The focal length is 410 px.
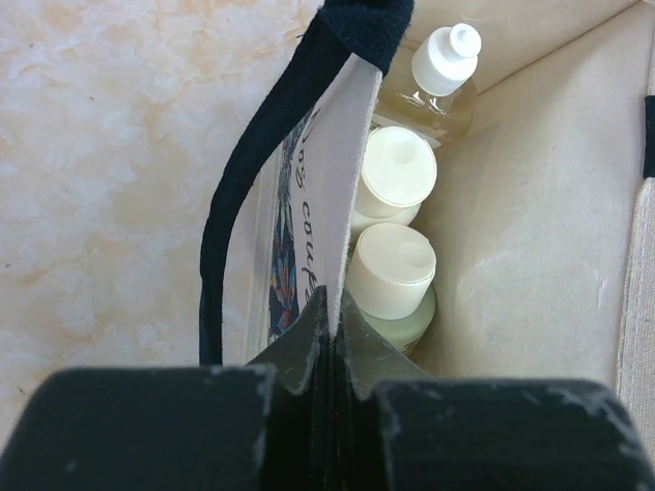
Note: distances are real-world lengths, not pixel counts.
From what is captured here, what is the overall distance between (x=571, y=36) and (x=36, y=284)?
1.233 feet

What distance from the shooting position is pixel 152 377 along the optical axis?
3.4cm

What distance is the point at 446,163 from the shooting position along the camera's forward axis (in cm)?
26.7

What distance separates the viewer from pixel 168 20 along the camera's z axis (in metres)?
0.350

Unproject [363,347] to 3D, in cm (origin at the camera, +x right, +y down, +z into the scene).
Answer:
(0.8, 2.3, 9.1)

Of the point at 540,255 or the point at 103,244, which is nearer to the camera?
the point at 540,255

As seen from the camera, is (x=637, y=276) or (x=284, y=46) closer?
(x=637, y=276)

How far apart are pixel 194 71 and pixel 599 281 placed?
0.337 metres

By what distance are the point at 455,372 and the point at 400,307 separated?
50 millimetres

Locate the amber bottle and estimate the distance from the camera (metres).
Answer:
(443, 85), 0.211 metres

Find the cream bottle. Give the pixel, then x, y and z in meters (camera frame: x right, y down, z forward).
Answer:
(397,169), at (0.038, -0.041, 0.217)

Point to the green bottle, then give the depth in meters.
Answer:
(393, 270), 0.215 meters

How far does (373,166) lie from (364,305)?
0.250 feet

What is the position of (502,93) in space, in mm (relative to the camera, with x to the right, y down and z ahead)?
(104, -91, 239)

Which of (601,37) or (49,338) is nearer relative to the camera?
(601,37)

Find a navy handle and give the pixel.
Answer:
[231,190]

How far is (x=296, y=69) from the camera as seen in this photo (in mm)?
125

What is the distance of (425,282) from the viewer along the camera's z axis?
0.711 feet

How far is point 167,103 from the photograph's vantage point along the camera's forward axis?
13.41 inches

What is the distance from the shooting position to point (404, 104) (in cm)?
23.2

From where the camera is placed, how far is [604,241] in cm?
18.4
